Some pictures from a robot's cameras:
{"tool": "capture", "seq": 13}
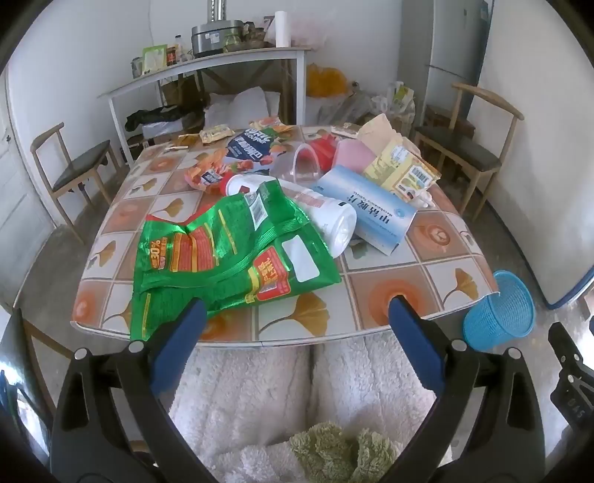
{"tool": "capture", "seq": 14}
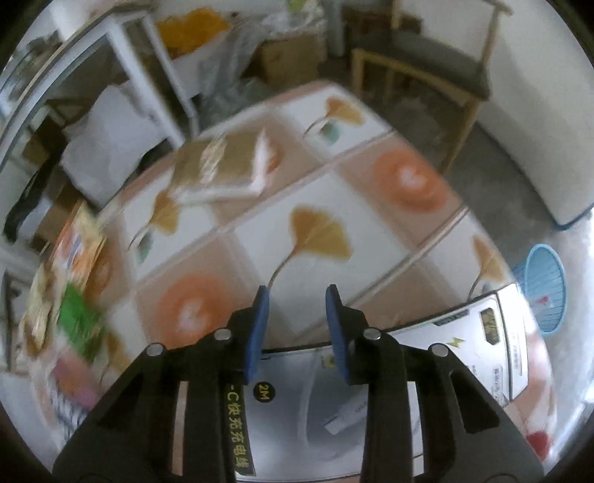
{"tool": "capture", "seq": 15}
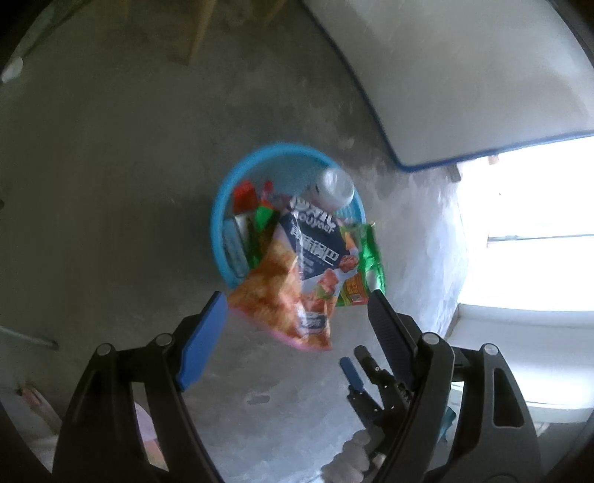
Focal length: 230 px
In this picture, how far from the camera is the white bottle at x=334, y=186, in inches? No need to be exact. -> 12 inches
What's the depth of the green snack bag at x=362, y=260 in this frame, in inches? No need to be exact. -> 13 inches
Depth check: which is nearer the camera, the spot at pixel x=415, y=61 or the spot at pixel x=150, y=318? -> the spot at pixel x=150, y=318
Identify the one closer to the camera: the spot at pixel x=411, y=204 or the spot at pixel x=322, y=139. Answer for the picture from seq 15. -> the spot at pixel x=322, y=139
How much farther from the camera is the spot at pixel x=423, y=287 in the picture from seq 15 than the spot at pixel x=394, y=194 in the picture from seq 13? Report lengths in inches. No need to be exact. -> 22 inches
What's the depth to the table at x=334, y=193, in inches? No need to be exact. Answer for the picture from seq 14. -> 7 inches
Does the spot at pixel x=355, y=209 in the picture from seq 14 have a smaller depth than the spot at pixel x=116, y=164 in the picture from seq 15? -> yes
